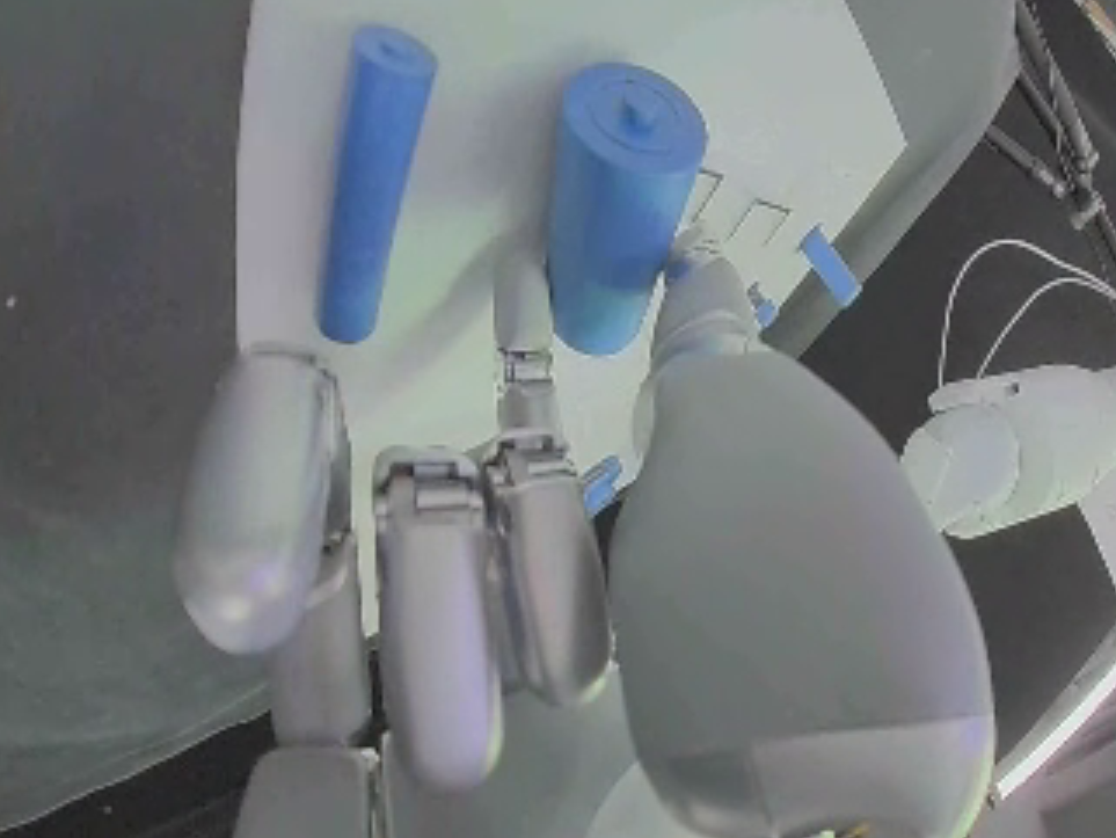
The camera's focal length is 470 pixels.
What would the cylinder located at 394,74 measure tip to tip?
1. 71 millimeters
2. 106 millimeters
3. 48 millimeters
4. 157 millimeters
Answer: 3
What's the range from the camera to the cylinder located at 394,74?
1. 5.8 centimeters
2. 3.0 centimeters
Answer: 1
